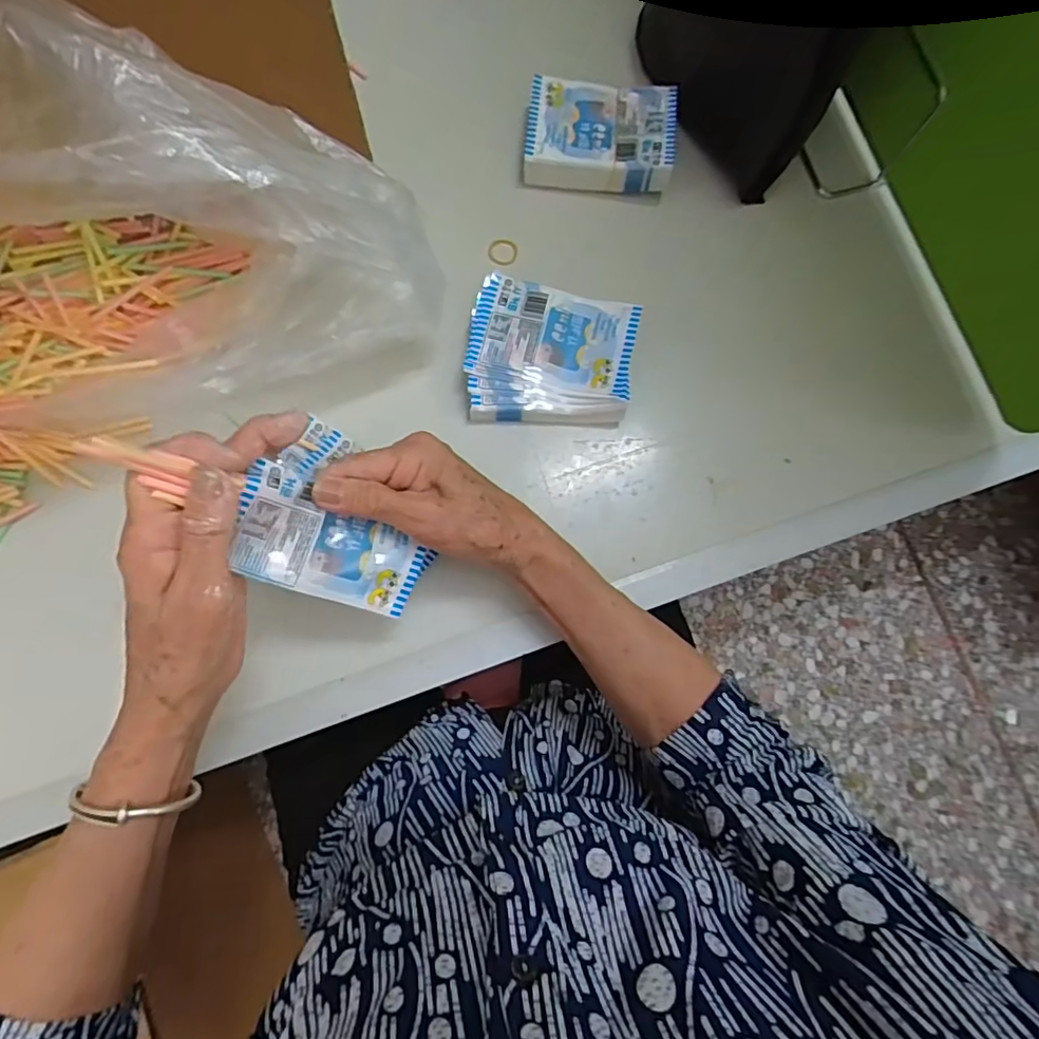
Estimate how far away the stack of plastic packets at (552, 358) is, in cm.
39.4
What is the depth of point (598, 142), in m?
0.411
